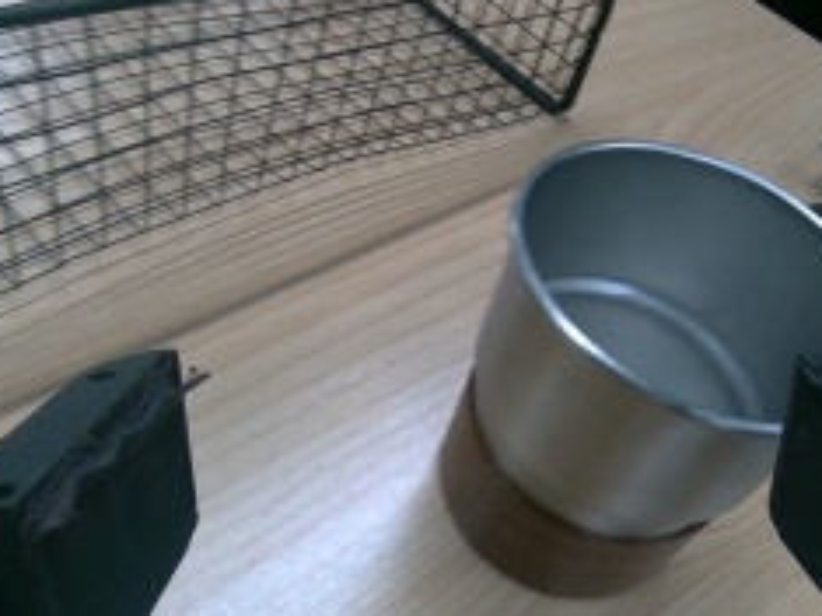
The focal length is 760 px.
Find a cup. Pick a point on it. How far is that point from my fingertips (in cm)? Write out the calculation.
Where the fingertips would meet: at (505, 420), depth ≈ 11.2 cm
Cup: at (648, 358), depth ≈ 20.3 cm
Ahead = object depth − fingertip depth = 20.3 − 11.2 = 9.1 cm
Right of the fingertips ≈ 4.7 cm
Down from the fingertips ≈ -1.5 cm
Distance = √(ahead² + right² + down²) = √(9.1² + 4.7² + (-1.5)²) = 10.4 cm
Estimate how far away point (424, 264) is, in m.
0.254
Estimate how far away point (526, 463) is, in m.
0.159
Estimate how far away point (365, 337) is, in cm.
22.8
